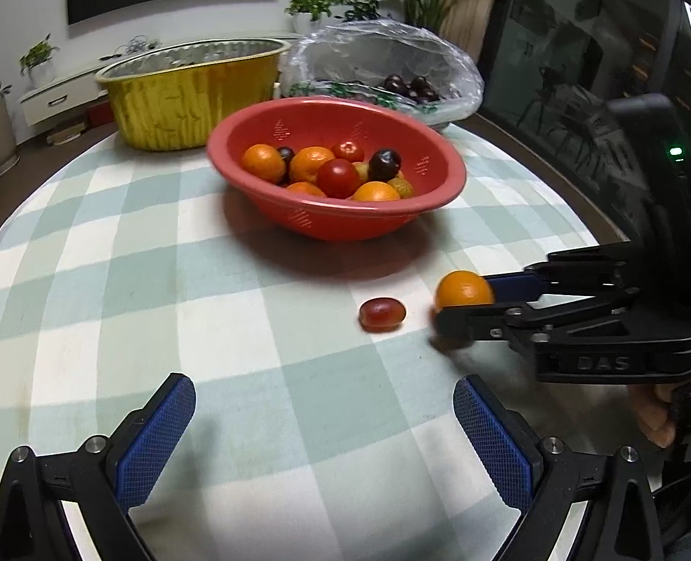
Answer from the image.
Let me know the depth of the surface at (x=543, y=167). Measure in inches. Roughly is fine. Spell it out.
seventy inches
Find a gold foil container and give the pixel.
(x=190, y=93)
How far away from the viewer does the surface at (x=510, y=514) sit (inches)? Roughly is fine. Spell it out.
five inches
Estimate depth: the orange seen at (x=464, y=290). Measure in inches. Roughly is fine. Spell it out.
seven inches
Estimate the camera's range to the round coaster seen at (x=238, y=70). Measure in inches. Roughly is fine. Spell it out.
no round coaster in view
